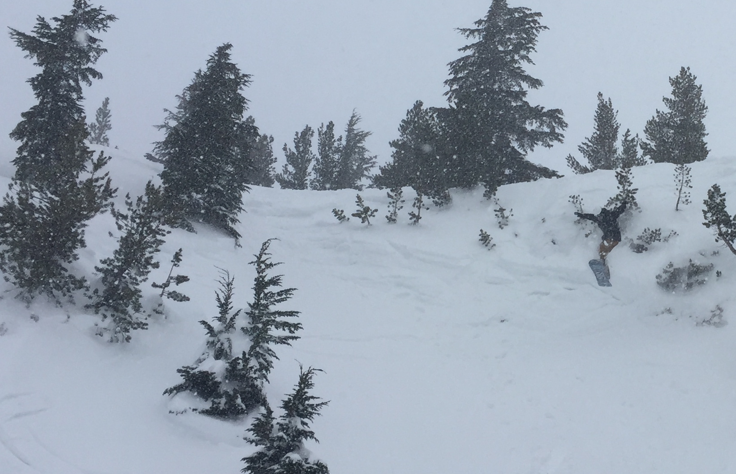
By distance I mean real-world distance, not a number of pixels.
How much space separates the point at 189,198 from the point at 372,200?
8.31 meters

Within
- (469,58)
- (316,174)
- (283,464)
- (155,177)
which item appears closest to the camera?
(283,464)

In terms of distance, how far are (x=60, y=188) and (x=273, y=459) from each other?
24.7ft

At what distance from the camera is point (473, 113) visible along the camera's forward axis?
18673mm

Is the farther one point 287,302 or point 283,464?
point 287,302

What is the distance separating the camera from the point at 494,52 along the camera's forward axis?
2192 cm

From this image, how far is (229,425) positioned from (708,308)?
38.3 ft

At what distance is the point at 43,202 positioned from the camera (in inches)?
386

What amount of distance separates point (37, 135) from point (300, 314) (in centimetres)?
1206

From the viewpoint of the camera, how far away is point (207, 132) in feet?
58.7

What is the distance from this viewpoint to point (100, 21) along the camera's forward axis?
16863 millimetres

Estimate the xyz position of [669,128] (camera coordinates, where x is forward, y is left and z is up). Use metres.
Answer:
(22.35, -15.77, 5.66)

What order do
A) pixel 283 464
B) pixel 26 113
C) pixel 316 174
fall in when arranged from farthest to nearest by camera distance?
pixel 316 174 → pixel 26 113 → pixel 283 464

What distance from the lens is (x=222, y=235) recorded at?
58.5 feet

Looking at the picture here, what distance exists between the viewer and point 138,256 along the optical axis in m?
9.46

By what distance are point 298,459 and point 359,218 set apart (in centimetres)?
1431

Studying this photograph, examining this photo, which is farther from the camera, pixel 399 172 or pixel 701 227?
pixel 399 172

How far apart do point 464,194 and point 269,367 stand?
1429cm

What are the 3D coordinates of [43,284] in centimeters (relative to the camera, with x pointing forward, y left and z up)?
(886, 657, -96)

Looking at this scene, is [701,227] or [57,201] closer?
[57,201]

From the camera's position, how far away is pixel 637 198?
51.3 feet

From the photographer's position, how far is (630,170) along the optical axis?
1475cm

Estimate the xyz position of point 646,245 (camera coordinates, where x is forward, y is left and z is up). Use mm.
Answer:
(13680, -8910, -261)
